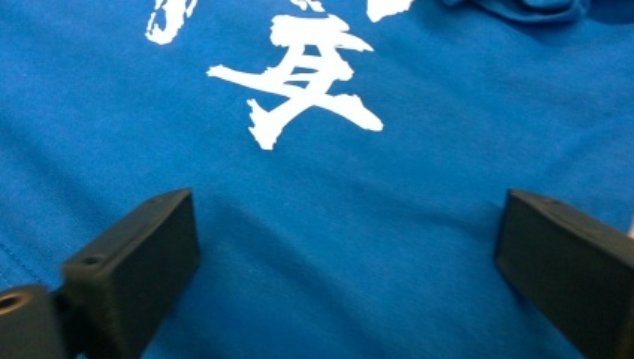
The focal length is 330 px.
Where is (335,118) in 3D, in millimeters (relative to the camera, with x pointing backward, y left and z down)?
(-115, -7, -21)

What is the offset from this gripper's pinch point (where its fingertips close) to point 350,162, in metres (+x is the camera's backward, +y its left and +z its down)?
(0.008, -0.002, -0.012)

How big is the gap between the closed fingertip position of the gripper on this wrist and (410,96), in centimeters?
4.3

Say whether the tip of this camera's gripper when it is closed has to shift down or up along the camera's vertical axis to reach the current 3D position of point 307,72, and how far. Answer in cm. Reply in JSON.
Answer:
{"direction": "up", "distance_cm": 4.7}

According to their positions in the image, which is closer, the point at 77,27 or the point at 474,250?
the point at 474,250

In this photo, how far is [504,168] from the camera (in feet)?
0.325

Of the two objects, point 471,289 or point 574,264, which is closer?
point 574,264

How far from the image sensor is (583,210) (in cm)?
9.2

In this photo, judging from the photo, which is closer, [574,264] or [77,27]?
[574,264]

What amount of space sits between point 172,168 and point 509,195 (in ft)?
0.335

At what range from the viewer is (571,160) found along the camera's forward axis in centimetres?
9.7

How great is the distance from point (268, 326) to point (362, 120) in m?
0.072

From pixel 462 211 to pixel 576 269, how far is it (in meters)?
0.032

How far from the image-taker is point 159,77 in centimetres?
12.8

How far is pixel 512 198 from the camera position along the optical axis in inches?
3.32

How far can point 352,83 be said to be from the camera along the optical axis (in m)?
0.120

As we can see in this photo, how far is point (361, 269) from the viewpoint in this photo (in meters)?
0.093

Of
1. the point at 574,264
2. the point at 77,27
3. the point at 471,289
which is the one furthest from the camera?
the point at 77,27

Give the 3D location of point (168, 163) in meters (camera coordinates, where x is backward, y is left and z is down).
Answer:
(-0.110, 0.050, -0.005)

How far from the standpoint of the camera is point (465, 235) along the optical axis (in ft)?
0.312

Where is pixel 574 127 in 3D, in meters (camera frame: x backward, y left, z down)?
(-0.102, -0.081, -0.016)

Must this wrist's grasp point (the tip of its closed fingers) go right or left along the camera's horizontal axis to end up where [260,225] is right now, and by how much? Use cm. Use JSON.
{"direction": "left", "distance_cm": 2.5}

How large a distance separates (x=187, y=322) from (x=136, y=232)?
0.125ft

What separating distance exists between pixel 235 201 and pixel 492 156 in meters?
0.082

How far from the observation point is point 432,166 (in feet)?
0.334

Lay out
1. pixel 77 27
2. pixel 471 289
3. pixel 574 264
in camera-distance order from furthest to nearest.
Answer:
pixel 77 27 > pixel 471 289 > pixel 574 264

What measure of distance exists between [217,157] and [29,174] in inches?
2.50
